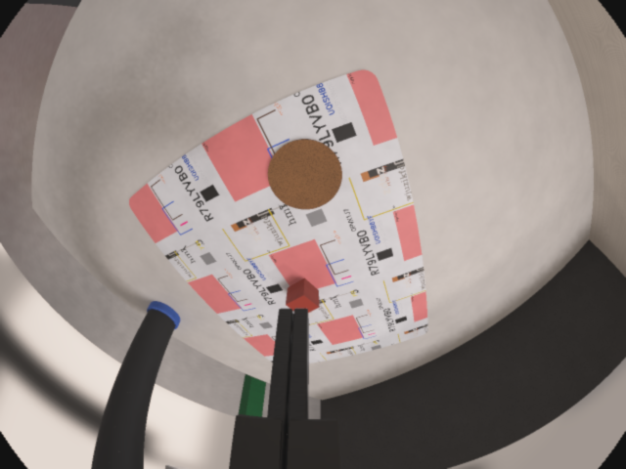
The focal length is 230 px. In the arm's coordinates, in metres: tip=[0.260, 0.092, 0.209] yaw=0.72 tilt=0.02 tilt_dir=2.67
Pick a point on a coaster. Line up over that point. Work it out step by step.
Coaster: at (304, 174)
Spot straight below the gripper: (306, 179)
Gap right in the picture ≈ -0.002 m
Gap up in the picture ≈ 0.007 m
Picture right, in the arm's axes = (cos(yaw), sin(yaw)) = (cos(0.72), sin(0.72)) = (0.752, 0.659)
Picture up, in the arm's axes = (-sin(yaw), cos(yaw)) = (-0.659, 0.752)
Move = gap right × picture right + gap up × picture up = -0.002 × (0.752, 0.659) + 0.007 × (-0.659, 0.752) = (-0.006, 0.004) m
Target = tip + move = (0.260, 0.092) + (-0.006, 0.004) = (0.254, 0.096) m
Distance to move = √((-0.006)² + 0.004²) = 0.007 m
Lined up before the move (within 0.02 m)? 0.007 < 0.02, so yes
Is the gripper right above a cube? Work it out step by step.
Cube: at (302, 296)
Spot straight below the gripper: (306, 179)
Gap right in the picture ≈ -0.014 m
Gap up in the picture ≈ -0.175 m
Picture right, in the arm's axes = (cos(yaw), sin(yaw)) = (cos(0.72), sin(0.72)) = (0.752, 0.659)
Picture up, in the arm's axes = (-sin(yaw), cos(yaw)) = (-0.659, 0.752)
Move = gap right × picture right + gap up × picture up = -0.014 × (0.752, 0.659) + (-0.175) × (-0.659, 0.752) = (0.105, -0.141) m
Target = tip + move = (0.260, 0.092) + (0.105, -0.141) = (0.365, -0.049) m
Distance to move = √(0.105² + (-0.141)²) = 0.176 m
Lined up (within 0.02 m)? 0.176 ≥ 0.02, so no
